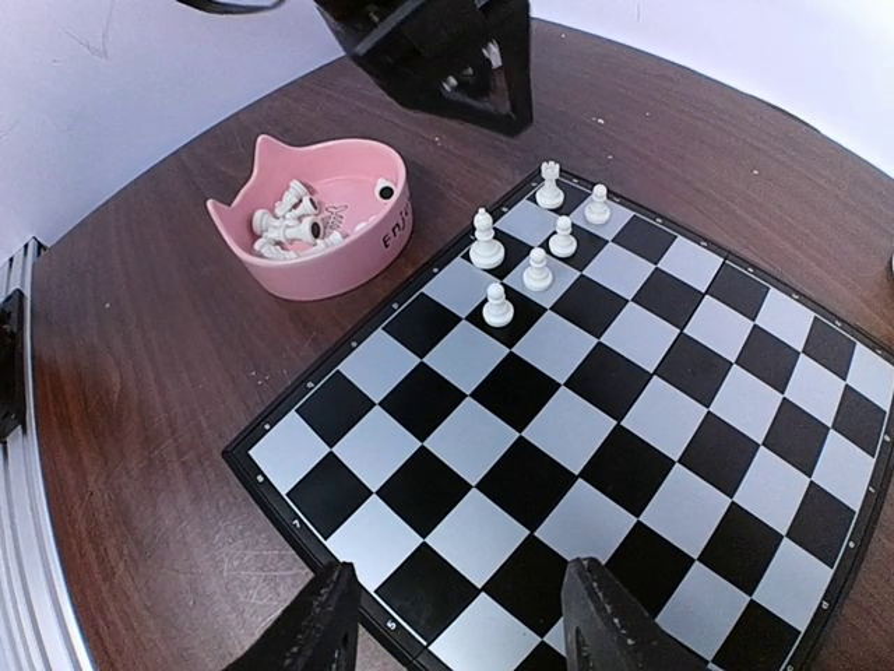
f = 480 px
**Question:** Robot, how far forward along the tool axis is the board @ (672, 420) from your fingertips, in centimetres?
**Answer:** 10.5 cm

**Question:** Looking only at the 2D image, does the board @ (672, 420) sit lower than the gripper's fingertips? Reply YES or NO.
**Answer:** NO

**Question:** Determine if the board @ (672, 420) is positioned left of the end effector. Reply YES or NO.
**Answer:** NO

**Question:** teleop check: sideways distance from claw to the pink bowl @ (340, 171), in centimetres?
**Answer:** 9.2 cm left

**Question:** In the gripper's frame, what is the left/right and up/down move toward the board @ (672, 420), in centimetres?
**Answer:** 9.9 cm right, 3.1 cm down

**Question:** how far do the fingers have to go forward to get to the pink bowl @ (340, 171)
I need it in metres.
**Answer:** 0.308 m

